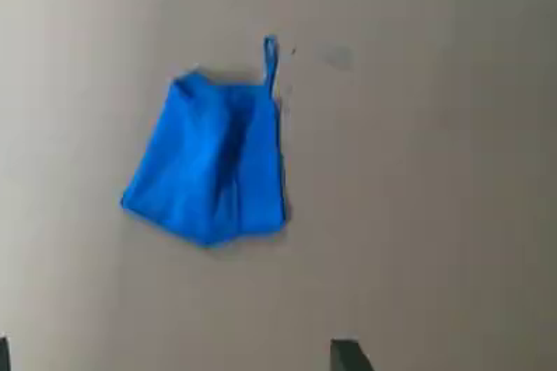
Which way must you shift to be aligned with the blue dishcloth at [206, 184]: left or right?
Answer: My answer: right.
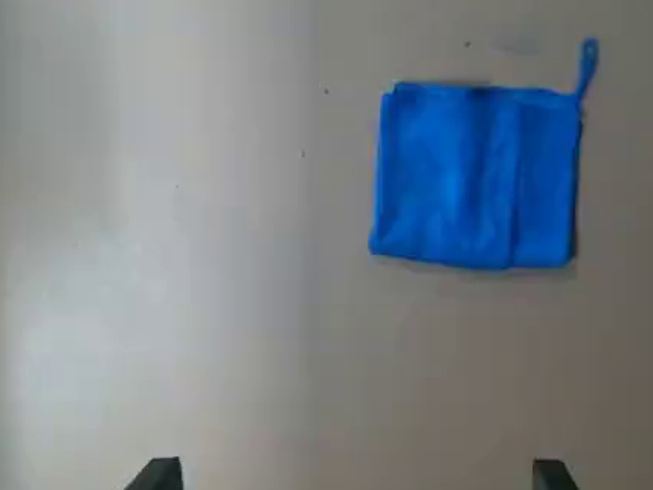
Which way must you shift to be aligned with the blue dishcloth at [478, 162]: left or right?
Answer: My answer: right.
